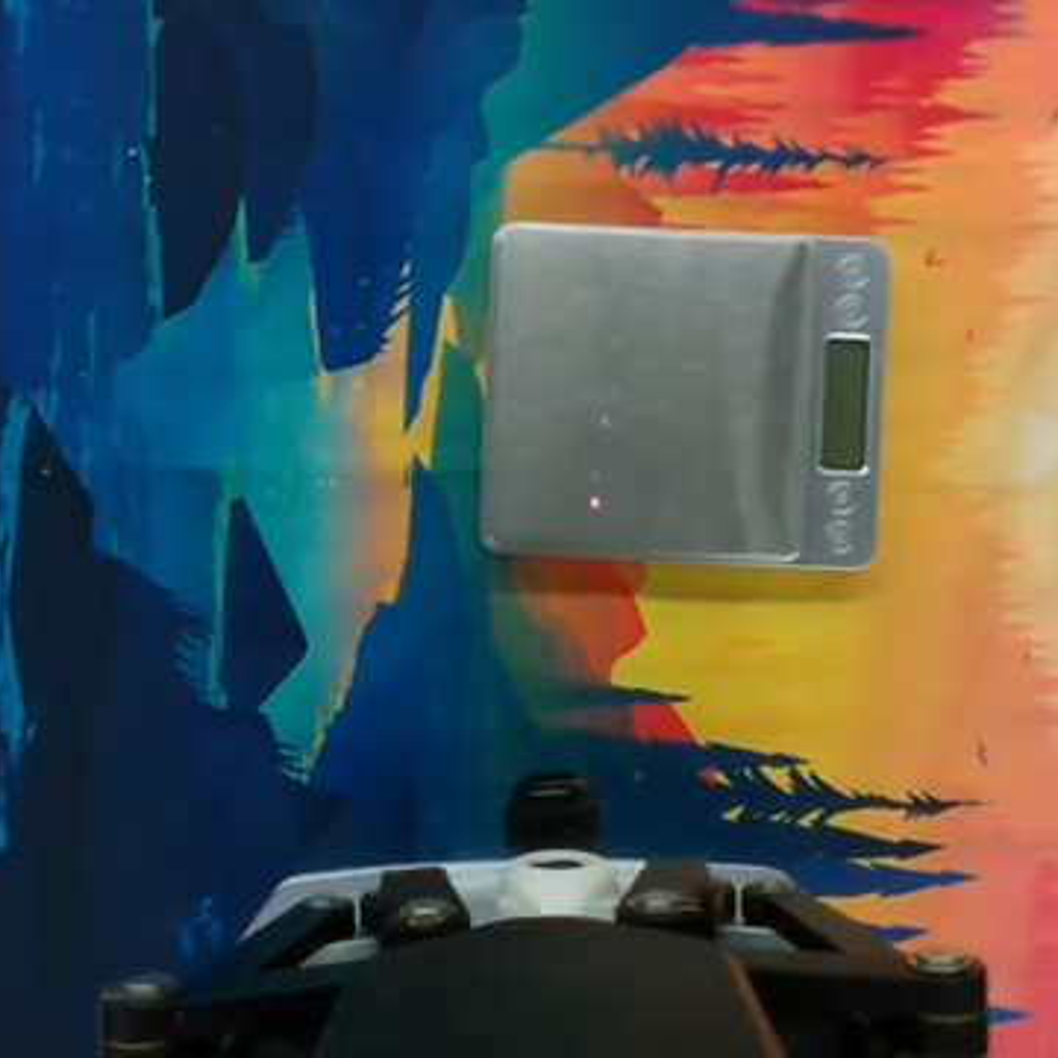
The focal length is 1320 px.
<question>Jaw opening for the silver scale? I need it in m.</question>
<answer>0.115</answer>
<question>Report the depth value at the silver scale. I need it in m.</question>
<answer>0.385</answer>
